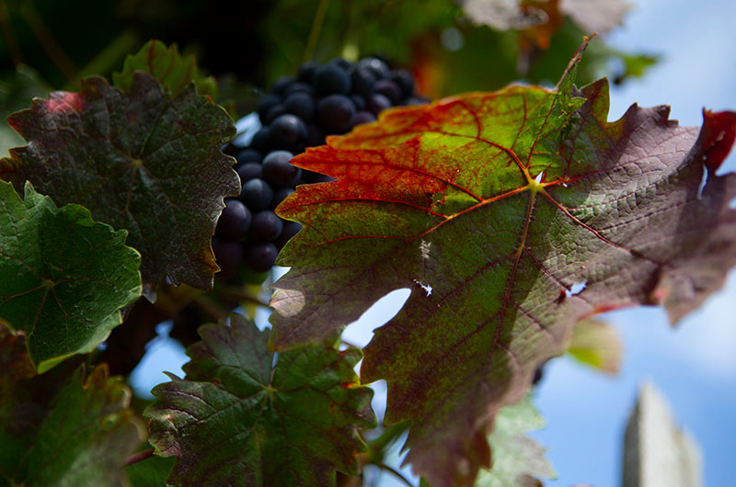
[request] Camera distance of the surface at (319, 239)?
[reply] 28.9 cm
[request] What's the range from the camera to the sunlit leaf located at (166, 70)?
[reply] 35.7 cm
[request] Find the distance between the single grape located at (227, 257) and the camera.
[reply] 33.0 cm
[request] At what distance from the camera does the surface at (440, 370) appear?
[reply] 28.5 cm
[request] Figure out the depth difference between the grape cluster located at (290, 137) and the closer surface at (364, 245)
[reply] 6.0 cm
